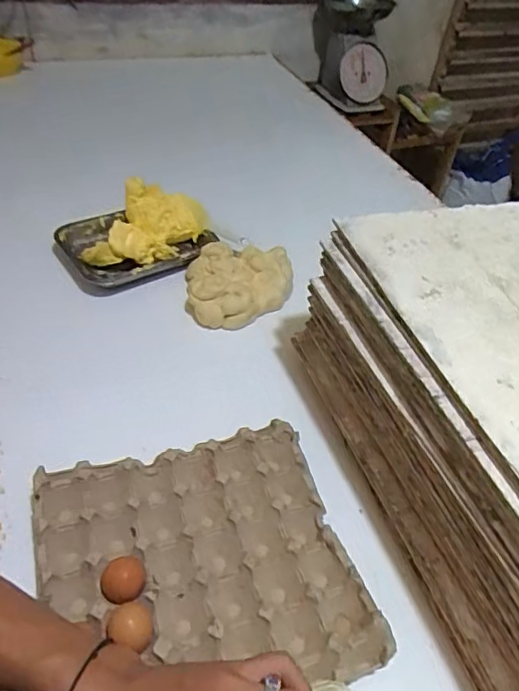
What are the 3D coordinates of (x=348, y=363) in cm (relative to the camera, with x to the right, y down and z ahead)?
(11.4, 2.3, 68.2)

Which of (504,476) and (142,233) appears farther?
(142,233)

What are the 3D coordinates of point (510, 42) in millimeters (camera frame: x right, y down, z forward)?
(1104, -1332, 2312)

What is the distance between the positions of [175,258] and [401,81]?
1635mm

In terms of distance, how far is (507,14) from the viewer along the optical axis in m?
2.153

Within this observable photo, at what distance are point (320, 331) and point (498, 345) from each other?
0.256 m

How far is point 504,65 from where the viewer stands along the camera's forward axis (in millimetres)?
2304

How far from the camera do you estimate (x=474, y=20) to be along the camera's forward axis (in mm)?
2113

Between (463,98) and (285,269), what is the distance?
1.892 meters

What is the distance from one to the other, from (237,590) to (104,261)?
60.4 centimetres

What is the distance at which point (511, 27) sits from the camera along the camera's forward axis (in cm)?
224.2

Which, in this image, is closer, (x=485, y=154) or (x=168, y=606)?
(x=168, y=606)

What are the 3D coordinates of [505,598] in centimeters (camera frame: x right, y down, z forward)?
(21.6, 22.2, 46.8)

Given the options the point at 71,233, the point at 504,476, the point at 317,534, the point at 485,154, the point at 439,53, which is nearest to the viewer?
the point at 504,476

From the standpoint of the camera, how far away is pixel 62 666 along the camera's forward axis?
0.346 m

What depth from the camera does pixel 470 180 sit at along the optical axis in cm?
232.5

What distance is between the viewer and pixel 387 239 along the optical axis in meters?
0.647

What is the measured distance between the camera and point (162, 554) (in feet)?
1.894

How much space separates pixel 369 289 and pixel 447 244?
0.140 m

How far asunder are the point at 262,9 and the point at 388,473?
6.096 ft

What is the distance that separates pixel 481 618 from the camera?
0.514 meters

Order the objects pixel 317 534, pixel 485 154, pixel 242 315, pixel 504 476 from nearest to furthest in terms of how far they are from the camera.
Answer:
pixel 504 476 → pixel 317 534 → pixel 242 315 → pixel 485 154
